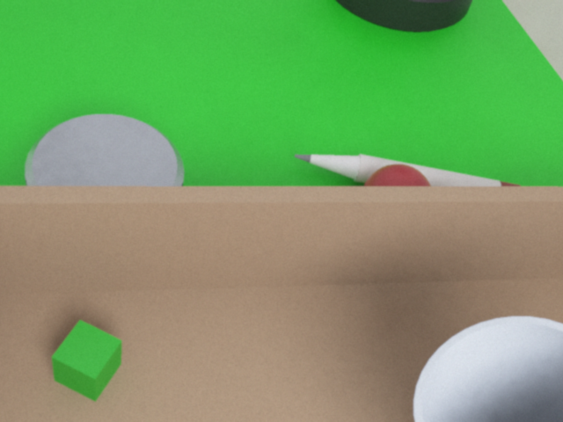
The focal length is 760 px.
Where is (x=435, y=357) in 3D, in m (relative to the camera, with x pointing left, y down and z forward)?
(-0.058, 0.056, 0.289)

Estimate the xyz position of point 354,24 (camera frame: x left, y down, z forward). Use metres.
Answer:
(-0.057, -0.147, 0.599)

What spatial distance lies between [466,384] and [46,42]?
369 mm

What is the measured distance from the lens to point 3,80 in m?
0.492

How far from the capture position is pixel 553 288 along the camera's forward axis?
45.6 cm

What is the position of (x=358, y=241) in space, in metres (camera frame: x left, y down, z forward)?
(-0.040, 0.016, 0.400)

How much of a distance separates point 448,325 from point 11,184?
26.1cm

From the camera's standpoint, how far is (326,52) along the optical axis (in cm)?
57.0

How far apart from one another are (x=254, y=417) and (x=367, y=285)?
0.346 ft

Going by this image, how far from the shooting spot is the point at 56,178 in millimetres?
403

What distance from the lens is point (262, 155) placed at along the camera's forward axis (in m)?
0.489

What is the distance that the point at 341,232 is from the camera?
0.392 m

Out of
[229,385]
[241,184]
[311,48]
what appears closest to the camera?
[229,385]

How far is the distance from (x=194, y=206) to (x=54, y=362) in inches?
3.79

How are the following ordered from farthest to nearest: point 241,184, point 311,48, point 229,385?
point 311,48, point 241,184, point 229,385

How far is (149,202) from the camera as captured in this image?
351 mm

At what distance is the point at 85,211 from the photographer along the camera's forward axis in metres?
0.349

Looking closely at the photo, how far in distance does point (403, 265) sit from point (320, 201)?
8.1 cm

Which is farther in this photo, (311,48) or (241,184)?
(311,48)

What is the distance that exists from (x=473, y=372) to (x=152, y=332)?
0.544 ft

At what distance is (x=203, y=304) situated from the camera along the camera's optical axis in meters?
0.406
